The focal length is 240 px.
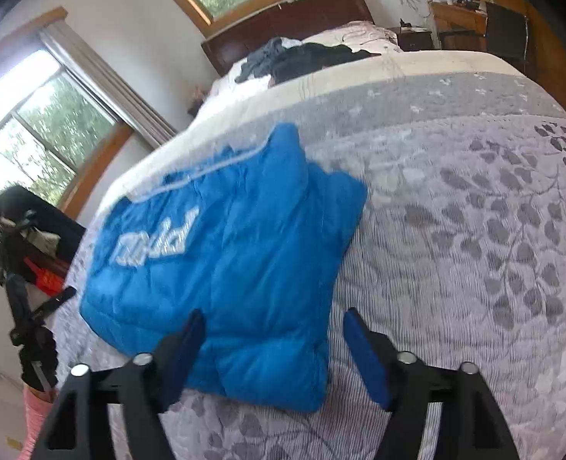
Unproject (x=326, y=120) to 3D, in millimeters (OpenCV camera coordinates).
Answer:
(63, -156, 307)

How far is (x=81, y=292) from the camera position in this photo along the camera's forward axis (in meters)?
0.44

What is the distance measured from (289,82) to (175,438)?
2.155 ft

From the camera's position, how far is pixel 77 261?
0.59 meters

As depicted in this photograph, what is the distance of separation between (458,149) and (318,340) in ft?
0.76

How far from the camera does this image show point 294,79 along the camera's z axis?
481 millimetres

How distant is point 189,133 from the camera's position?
59.0cm

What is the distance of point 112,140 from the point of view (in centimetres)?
158.9

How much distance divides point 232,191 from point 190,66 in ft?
9.81

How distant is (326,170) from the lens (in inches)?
9.96

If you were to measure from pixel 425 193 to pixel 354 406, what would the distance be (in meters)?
0.18

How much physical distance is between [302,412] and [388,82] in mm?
443

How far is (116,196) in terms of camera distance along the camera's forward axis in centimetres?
67.1

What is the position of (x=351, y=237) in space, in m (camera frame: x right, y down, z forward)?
(0.057, 0.006, 0.192)

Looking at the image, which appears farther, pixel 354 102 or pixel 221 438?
pixel 354 102

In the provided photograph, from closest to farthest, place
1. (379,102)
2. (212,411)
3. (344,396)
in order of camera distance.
(344,396) < (212,411) < (379,102)

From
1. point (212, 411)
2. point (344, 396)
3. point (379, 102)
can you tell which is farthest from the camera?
point (379, 102)

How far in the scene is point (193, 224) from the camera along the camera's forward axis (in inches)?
8.04

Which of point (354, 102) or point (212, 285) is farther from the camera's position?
point (354, 102)

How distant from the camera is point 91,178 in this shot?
140.8 cm

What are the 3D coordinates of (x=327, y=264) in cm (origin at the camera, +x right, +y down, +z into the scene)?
(3.2, 2.5, 16.8)

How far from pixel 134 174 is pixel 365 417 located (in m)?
0.87
